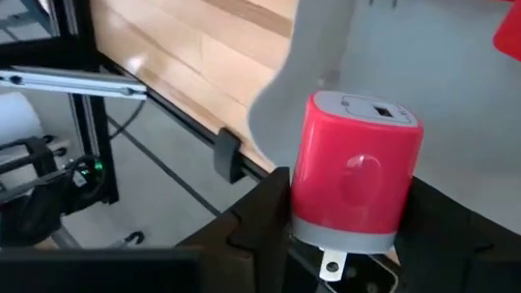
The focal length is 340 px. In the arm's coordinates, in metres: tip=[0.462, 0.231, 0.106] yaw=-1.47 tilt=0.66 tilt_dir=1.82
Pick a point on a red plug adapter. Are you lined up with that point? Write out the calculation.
Red plug adapter: pixel (353, 172)
Spot straight below the gripper: (446, 92)
Offset right in the picture ≈ 0.014 m (measured in the arm's xy plane; from this camera angle, the point appears left of the landing spot)
Offset up in the picture ≈ 0.020 m (measured in the arm's xy plane; from this camera angle, the point appears below the landing spot)
Picture right, in the arm's axes = (cos(yaw), sin(yaw)) = (cos(-1.47), sin(-1.47)) = (0.101, -0.995)
Picture up, in the arm's axes = (-sin(yaw), cos(yaw)) = (0.995, 0.101)
Move = offset right × picture right + offset up × picture up = 0.014 × (0.101, -0.995) + 0.020 × (0.995, 0.101) = (0.021, -0.012) m
Target = tip + move = (0.462, 0.231) + (0.021, -0.012) = (0.483, 0.219) m
Distance to move = √(0.021² + (-0.012)²) = 0.024 m
Lined up (within 0.02 m)? 0.024 ≥ 0.02, so no
